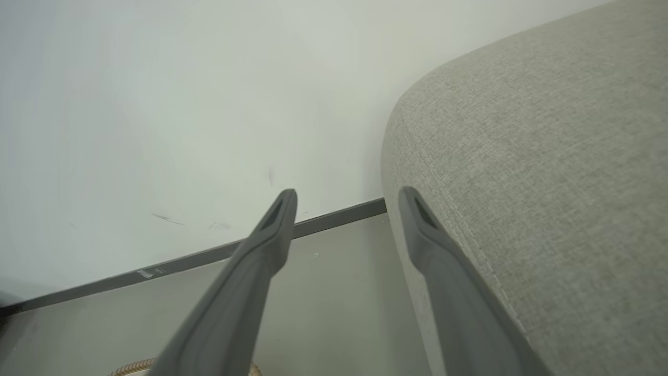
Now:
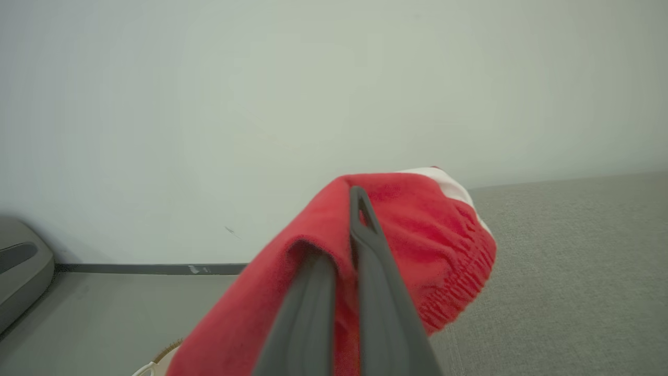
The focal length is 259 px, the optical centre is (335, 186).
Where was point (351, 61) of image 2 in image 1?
out of view
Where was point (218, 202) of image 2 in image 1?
[129, 184]
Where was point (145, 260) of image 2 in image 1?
[88, 279]
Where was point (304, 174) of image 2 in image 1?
[222, 112]
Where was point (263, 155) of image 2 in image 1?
[152, 99]
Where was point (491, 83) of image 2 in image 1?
out of view
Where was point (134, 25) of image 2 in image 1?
out of view
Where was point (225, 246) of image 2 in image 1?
[168, 238]
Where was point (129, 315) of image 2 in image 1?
[86, 346]
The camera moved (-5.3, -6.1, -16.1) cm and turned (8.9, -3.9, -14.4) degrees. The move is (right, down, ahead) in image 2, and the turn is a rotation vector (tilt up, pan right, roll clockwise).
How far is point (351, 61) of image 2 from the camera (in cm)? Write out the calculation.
In image 1: out of view, so can't triangulate
Depth ≈ 44.4 cm
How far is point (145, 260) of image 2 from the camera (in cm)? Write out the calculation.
In image 1: (88, 279)
Lens distortion: too large to triangulate
Depth ≈ 85.0 cm
